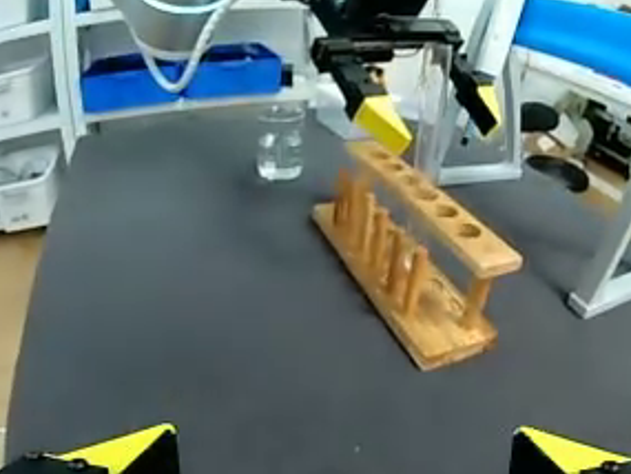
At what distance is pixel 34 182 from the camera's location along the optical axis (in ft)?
5.418

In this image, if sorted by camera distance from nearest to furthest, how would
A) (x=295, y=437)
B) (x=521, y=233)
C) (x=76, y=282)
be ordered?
(x=295, y=437) < (x=76, y=282) < (x=521, y=233)

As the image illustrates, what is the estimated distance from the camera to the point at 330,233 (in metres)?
0.461

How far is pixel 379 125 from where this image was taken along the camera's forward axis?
0.977ft

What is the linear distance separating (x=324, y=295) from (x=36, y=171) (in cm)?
202.5

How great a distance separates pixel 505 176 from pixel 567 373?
38.3 centimetres

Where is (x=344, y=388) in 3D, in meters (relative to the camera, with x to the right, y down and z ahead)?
(0.019, 0.102, 0.304)

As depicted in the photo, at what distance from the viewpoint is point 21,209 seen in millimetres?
1711

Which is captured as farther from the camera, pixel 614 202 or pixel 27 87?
pixel 614 202

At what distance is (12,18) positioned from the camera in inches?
58.18

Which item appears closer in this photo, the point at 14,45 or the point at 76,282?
the point at 76,282

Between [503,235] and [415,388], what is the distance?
0.255 m

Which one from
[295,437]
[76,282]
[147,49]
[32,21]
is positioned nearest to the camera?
[295,437]

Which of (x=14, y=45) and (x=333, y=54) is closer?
(x=333, y=54)

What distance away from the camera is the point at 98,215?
0.513 meters

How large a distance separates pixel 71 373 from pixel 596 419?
0.384 meters

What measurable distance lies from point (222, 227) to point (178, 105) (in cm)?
153.2

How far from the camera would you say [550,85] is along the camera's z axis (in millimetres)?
2963

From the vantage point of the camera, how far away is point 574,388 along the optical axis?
294mm

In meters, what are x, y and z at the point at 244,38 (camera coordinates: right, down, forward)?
(-0.391, -1.067, 2.342)

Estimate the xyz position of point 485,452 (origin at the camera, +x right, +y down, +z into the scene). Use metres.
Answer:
(0.105, 0.134, 0.254)

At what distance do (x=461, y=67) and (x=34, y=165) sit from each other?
2116mm

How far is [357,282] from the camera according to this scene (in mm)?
410
